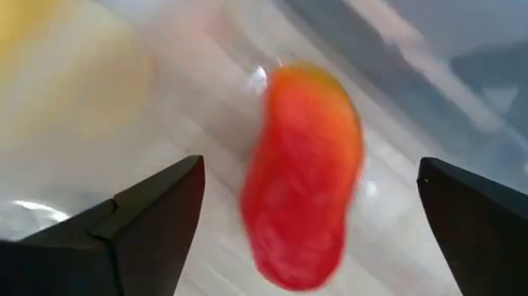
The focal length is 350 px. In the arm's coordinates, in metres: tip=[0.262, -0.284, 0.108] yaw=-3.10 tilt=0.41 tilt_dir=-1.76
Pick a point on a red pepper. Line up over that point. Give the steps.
Red pepper: pixel (302, 178)
Spot straight below the gripper: (284, 151)
Error right in the image ≈ 0.009 m
Error up in the image ≈ -0.014 m
Image right, in the arm's axes = (cos(yaw), sin(yaw)) = (cos(-3.10), sin(-3.10)) = (-0.999, -0.042)
Image up, in the arm's axes = (-sin(yaw), cos(yaw)) = (0.042, -0.999)
Move = error right × image right + error up × image up = 0.009 × (-0.999, -0.042) + (-0.014) × (0.042, -0.999) = (-0.010, 0.014) m
Goal = tip + move = (0.262, -0.284) + (-0.010, 0.014) = (0.252, -0.270) m
Distance to move = √((-0.010)² + 0.014²) = 0.017 m
Lined up before the move (within 0.02 m)? 0.017 < 0.02, so yes
